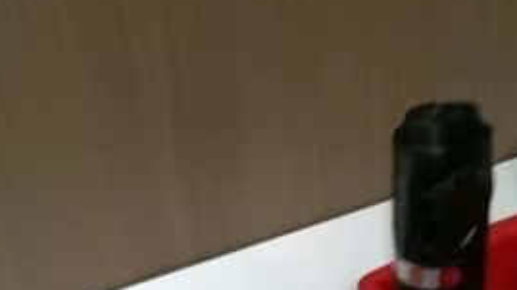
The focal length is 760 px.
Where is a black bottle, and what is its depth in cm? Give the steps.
Position in the image: (443, 141)
Endpoints: (394, 233), (487, 233)
Span in pixels = 487 - 394 = 93 px
Actual span ≈ 4.0 cm
Distance = focal length × actual span / span in pixels = 760 × 4.0 / 93 = 32.7 cm
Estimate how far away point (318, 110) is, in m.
0.526
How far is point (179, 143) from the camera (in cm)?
49.8
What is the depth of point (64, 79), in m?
0.449
